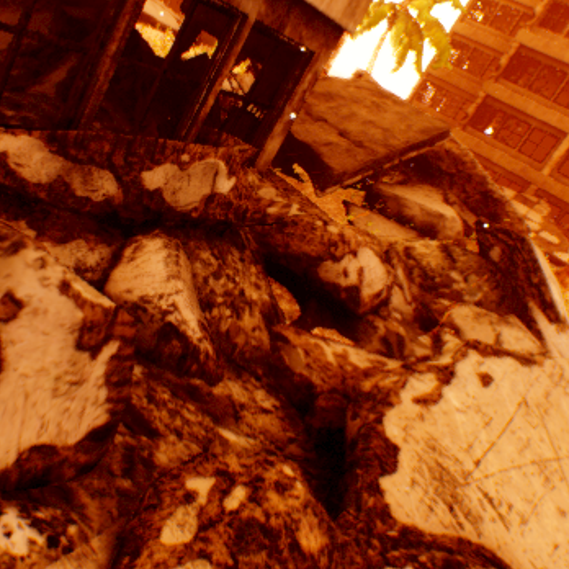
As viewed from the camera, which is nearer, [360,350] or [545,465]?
[545,465]

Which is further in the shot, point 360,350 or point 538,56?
point 538,56

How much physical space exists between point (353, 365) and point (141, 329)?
1.70 m

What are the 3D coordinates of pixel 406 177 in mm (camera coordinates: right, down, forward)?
(2562, -2377, 11390)

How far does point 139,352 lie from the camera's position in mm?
3504

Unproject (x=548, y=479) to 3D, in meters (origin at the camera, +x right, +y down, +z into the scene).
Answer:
(1.39, 1.00, 3.25)

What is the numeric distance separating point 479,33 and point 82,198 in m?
36.4

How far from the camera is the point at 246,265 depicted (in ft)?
13.9

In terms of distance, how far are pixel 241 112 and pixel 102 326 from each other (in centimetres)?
391

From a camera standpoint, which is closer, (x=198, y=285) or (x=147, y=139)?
(x=147, y=139)

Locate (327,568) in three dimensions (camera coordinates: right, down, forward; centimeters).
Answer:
(16, 117, 252)

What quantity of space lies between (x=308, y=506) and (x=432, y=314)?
408cm

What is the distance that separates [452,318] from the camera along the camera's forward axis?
6.22 meters

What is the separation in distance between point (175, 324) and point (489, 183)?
976 centimetres

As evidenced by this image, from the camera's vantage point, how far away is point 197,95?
4.84 metres

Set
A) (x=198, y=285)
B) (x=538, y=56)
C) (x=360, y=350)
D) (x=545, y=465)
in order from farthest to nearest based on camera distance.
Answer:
1. (x=538, y=56)
2. (x=360, y=350)
3. (x=198, y=285)
4. (x=545, y=465)

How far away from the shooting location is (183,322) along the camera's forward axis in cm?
345

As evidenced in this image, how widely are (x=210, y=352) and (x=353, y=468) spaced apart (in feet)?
3.85

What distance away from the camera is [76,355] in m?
2.34

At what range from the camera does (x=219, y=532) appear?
7.99ft

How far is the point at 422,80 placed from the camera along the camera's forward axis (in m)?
35.4

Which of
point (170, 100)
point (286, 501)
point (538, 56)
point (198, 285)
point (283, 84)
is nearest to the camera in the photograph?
point (286, 501)

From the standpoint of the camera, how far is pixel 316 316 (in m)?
5.08
